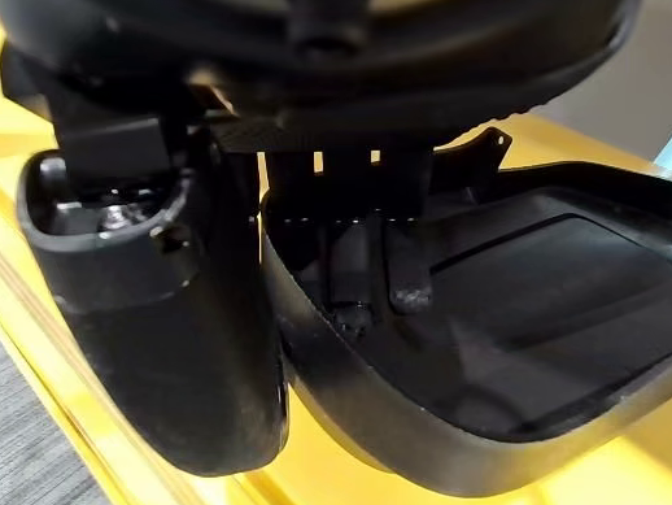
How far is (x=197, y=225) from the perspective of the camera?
5.6 cm

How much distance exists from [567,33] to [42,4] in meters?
0.064

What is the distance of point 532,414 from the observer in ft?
0.393

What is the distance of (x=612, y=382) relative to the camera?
140mm

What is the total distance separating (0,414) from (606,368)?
91.5 cm

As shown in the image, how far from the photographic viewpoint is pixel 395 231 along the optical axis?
4.66 inches

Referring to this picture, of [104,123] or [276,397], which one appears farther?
[276,397]

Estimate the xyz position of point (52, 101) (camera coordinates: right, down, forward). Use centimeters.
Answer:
(-4.0, -2.1, 5.3)

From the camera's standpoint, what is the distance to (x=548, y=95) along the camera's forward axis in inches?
2.43

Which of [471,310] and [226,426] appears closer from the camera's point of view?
[226,426]

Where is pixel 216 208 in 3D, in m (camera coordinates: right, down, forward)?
(-0.019, -0.007, 0.059)

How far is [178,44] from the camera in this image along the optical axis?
0.150 feet

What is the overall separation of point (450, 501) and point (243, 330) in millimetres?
110

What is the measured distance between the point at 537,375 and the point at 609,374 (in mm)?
32

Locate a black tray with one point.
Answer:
(522, 356)

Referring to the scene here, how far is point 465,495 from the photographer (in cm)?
9.2

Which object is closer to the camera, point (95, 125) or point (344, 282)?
point (95, 125)

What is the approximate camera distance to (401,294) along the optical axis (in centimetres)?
11.1
